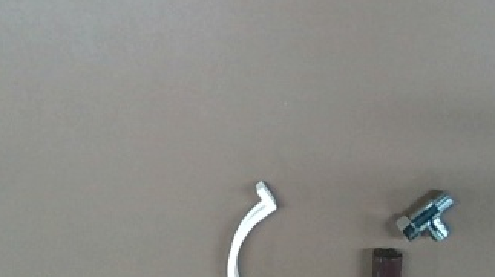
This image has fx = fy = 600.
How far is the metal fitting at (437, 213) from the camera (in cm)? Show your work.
True span ≈ 5.9 cm
Opposite edges: (410, 239), (454, 199)
Apparent span = sqrt((454 - 410)^2 + (239 - 199)^2) = 59 px
Distance from the camera = focal length * true span / apparent span = 600 * 5.9 / 59 = 60.0 cm
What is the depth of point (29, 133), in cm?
60.8
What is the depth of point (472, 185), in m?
0.60
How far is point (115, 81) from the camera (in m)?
0.60
